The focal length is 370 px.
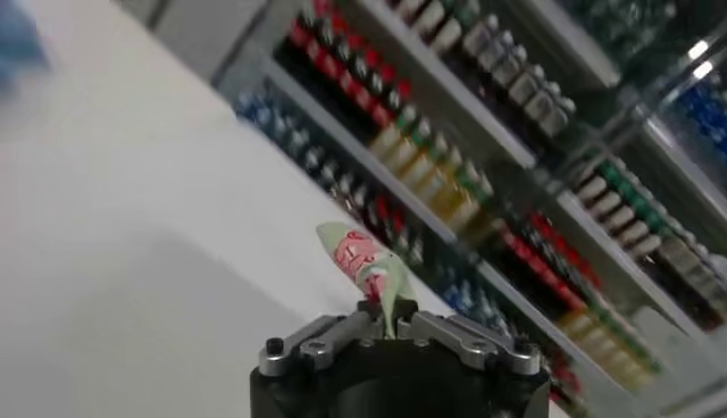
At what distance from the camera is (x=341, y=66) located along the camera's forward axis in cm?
117.8

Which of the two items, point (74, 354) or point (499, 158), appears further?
point (499, 158)

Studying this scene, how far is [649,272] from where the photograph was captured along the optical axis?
1.353 meters

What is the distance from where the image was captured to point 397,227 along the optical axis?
1336 mm

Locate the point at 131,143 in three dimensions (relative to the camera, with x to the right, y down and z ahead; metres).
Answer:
(-0.230, -0.067, 0.360)

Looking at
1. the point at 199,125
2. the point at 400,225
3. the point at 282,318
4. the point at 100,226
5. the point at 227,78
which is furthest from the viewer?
the point at 400,225

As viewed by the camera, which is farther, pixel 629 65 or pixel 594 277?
pixel 594 277

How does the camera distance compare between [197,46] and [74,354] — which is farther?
[197,46]

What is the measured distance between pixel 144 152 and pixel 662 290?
1.640 metres

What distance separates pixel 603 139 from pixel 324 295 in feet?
3.405

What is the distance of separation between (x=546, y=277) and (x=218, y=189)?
4.185 feet

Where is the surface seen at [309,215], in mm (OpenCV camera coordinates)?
(-76, 3, 495)

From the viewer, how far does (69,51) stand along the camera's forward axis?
392 mm

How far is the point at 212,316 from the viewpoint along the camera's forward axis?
0.295m

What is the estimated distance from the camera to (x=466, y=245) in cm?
124.5

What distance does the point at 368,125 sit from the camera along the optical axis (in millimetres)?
1245

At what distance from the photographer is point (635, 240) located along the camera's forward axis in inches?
51.53

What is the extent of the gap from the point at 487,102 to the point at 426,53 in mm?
263

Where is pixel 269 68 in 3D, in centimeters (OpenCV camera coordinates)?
(-31.1, -45.9, 118.3)

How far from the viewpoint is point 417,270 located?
1.390 metres

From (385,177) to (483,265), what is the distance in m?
0.469

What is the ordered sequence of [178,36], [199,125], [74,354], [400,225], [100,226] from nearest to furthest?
1. [74,354]
2. [100,226]
3. [199,125]
4. [400,225]
5. [178,36]

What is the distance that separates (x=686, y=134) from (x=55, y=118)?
1.607 m
